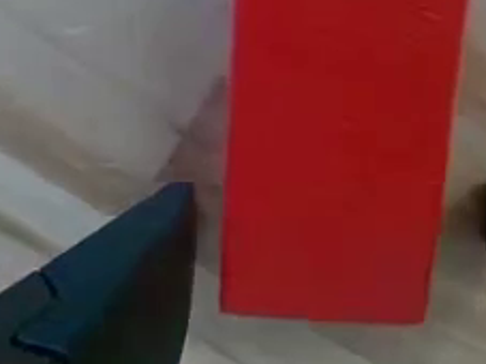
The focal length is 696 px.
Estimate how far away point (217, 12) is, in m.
0.101
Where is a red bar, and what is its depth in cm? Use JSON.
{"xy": [352, 99], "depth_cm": 9.0}
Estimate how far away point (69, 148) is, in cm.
10.8
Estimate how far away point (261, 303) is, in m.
0.098
